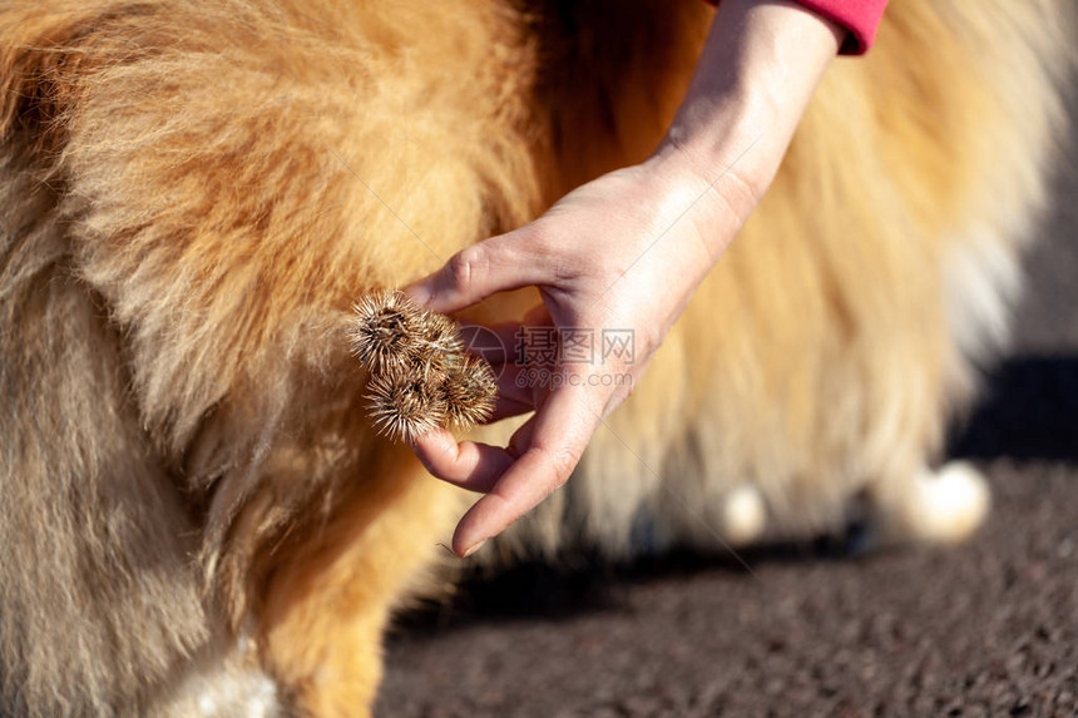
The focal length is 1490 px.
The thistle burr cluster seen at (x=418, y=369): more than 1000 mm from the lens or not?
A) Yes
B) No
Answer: B)
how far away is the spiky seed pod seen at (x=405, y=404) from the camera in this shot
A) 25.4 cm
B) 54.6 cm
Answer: B)
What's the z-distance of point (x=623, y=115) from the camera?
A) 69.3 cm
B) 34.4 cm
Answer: A)
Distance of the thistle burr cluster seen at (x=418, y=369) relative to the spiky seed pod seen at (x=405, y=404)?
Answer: 1.4 cm
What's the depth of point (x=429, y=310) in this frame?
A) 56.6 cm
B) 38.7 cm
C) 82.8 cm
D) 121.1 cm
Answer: A)
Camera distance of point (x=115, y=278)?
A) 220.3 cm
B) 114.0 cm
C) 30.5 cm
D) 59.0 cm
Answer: D)
